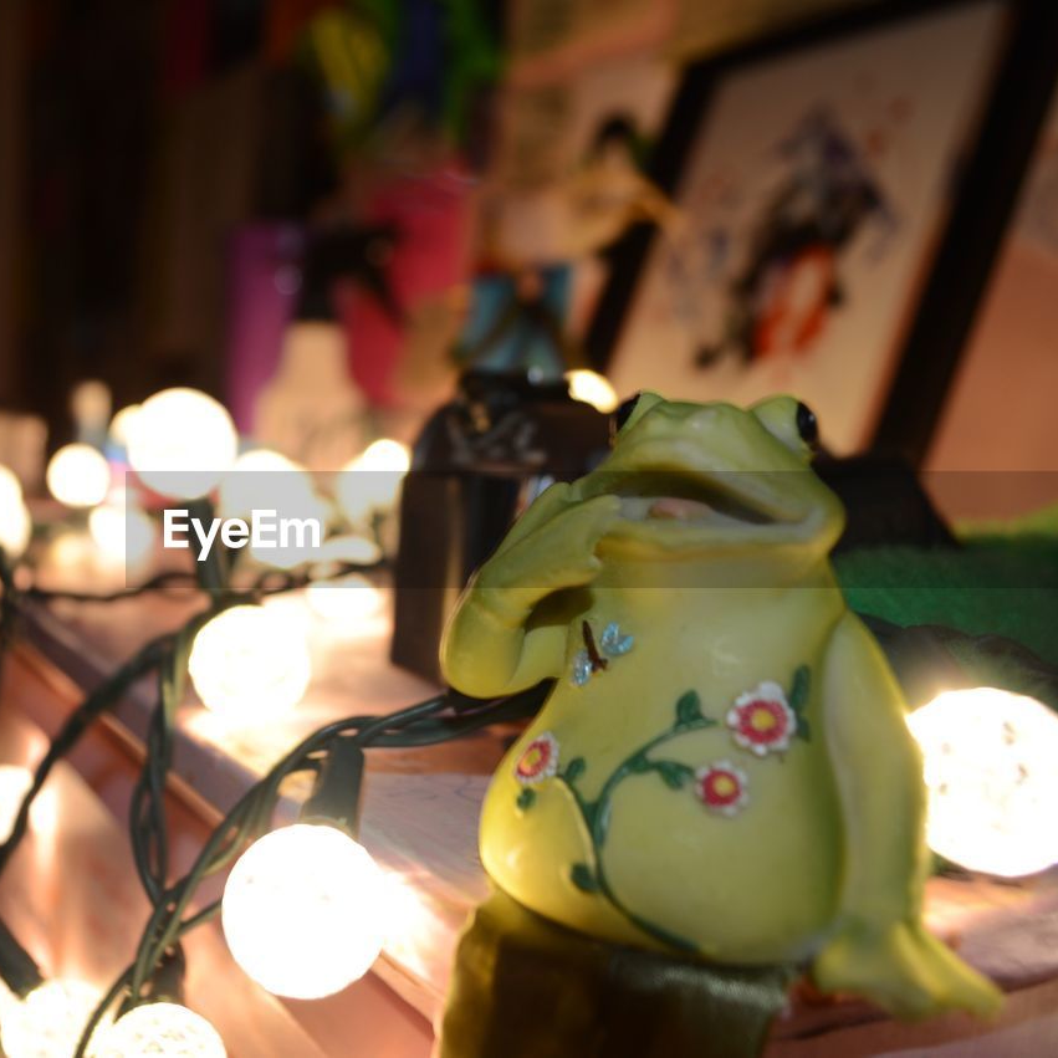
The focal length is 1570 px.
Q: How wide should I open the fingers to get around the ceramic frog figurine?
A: About 10.2 cm
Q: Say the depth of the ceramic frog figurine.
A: About 27.9 cm
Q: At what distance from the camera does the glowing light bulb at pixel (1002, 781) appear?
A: About 31.5 cm
